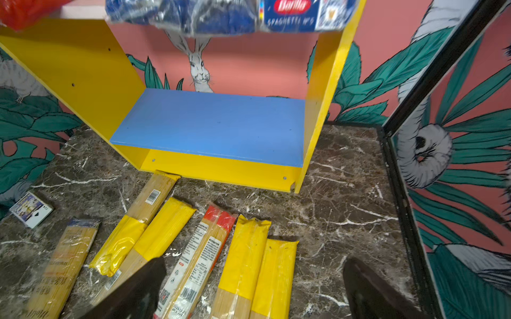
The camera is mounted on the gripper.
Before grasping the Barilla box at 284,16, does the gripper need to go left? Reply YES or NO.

NO.

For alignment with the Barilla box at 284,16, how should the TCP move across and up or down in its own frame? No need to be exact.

Right by 2 cm; up by 12 cm.

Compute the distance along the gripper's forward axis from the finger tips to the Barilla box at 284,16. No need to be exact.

10 cm.

